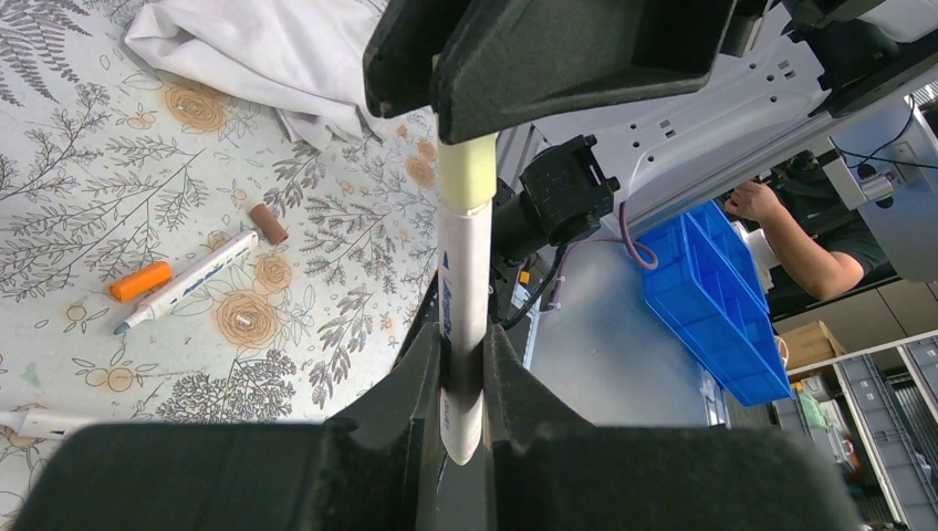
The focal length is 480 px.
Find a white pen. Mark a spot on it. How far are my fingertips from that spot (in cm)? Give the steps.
Where the fingertips would meet: at (462, 332), depth ≈ 14.9 cm
White pen: at (184, 284), depth ≈ 28.3 cm
Forward = object depth - fingertip depth = 28.3 - 14.9 = 13.4 cm
Right of the fingertips ≈ -16.9 cm
Down from the fingertips ≈ -1.0 cm
Distance = sqrt(forward^2 + right^2 + down^2) = sqrt(13.4^2 + (-16.9)^2 + (-1.0)^2) = 21.6 cm
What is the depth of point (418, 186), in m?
0.499
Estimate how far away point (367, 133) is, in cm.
48.1
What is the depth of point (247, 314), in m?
0.313
